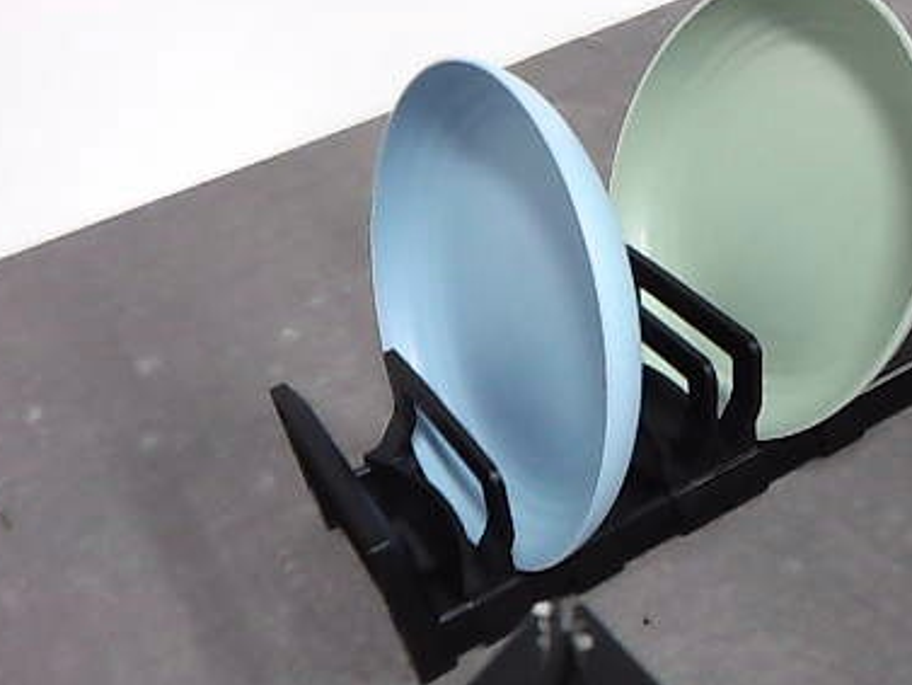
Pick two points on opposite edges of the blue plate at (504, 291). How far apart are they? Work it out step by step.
Actual size ~ 18.7 cm
Opposite edges: (451, 62), (563, 558)
Size in the image = sqrt((563 - 451)**2 + (558 - 62)**2) = 508 px
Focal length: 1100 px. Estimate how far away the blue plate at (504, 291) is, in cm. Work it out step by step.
Depth = focal length * actual size / size in the image = 1100 * 18.7 / 508 = 40.5 cm
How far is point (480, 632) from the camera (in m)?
0.44
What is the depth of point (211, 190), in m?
0.76
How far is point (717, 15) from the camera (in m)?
0.49
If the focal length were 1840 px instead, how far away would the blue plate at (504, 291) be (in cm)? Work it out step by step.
Depth = focal length * actual size / size in the image = 1840 * 18.7 / 508 = 67.7 cm
